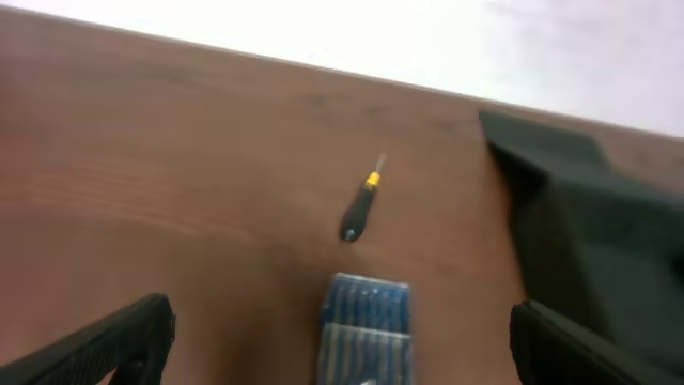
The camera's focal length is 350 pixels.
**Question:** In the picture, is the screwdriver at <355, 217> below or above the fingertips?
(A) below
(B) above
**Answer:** (B)

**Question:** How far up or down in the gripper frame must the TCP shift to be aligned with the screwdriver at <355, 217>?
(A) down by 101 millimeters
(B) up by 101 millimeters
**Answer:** (A)

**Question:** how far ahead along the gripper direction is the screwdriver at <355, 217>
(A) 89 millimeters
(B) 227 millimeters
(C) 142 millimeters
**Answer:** (B)

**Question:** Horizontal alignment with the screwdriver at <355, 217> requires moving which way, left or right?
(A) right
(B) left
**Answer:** (A)

